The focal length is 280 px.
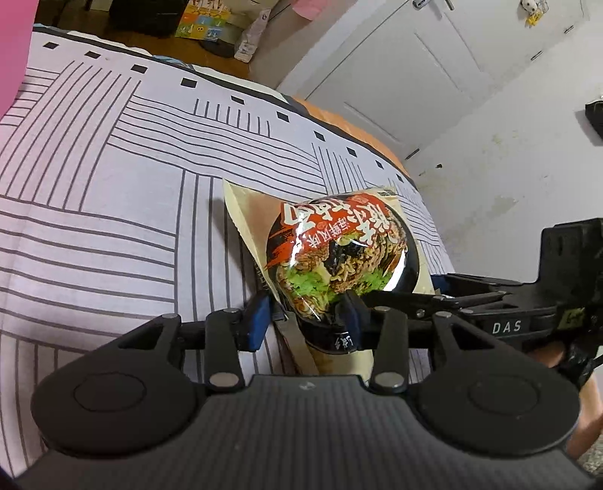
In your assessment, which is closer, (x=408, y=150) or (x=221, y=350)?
(x=221, y=350)

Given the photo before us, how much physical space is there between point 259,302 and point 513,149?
1.61m

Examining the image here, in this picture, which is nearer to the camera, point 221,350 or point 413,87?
point 221,350

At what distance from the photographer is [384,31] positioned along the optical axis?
0.89 m

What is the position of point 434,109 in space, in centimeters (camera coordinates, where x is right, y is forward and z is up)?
(70.5, 129.9, 66.1)

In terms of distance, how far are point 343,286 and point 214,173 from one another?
114mm

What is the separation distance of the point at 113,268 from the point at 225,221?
76 millimetres

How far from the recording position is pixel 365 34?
0.89 m

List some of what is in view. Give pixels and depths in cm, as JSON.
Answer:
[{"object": "noodle pack", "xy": [339, 256], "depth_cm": 14.8}]

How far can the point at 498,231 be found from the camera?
1.21m

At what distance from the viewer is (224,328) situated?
88 mm

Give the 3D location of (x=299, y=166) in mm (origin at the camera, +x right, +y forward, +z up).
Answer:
(-4, 252, 60)

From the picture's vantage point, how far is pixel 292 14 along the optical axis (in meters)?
1.06

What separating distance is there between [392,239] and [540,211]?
141.8cm

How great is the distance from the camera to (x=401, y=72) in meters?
1.08

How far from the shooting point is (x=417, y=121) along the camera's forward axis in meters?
1.36

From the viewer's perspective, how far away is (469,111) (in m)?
1.32

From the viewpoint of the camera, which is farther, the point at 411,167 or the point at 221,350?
the point at 411,167
